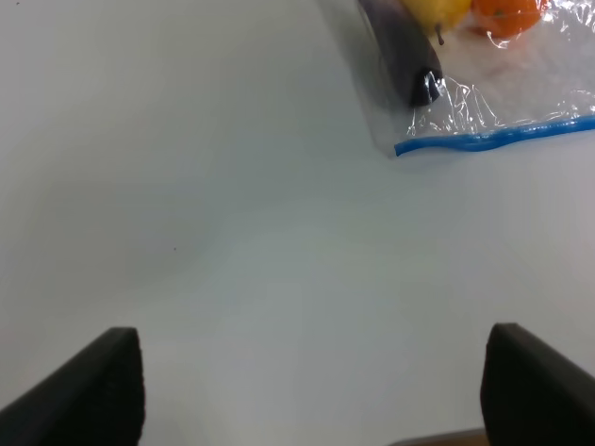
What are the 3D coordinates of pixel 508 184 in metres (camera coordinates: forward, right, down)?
(0.420, 0.155, -0.028)

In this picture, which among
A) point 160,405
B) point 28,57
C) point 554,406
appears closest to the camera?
point 554,406

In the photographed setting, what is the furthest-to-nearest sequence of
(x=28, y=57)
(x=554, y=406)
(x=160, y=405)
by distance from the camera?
(x=28, y=57)
(x=160, y=405)
(x=554, y=406)

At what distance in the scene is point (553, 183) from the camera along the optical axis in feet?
1.388

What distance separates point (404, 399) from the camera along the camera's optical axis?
13.25 inches

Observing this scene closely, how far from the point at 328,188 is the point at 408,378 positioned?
143 millimetres

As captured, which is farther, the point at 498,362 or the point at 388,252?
the point at 388,252

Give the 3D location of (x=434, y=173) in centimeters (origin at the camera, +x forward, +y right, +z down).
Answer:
(42.2, 10.1, -3.7)

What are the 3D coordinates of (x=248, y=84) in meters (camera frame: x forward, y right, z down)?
(0.454, -0.039, -0.109)

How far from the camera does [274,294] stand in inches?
14.41

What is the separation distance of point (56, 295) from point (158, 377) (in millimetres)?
84

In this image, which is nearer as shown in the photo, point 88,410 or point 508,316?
point 88,410

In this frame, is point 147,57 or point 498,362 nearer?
point 498,362

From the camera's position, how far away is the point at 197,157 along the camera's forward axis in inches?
16.32

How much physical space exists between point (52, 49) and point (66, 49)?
1.1cm

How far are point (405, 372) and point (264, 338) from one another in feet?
0.288

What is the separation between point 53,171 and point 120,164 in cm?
4.5

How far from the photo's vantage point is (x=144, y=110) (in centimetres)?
43.4

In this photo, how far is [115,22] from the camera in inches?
18.94

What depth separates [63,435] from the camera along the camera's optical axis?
87 millimetres

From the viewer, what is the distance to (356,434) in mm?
324

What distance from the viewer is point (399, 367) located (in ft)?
1.135

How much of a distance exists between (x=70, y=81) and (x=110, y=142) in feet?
0.228
